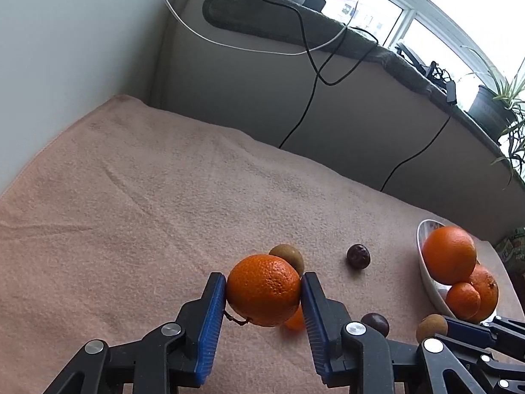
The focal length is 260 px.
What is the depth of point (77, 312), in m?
0.117
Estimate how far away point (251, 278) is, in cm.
10.9
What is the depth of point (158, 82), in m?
0.406
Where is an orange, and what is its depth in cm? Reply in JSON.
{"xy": [264, 291], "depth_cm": 10.5}
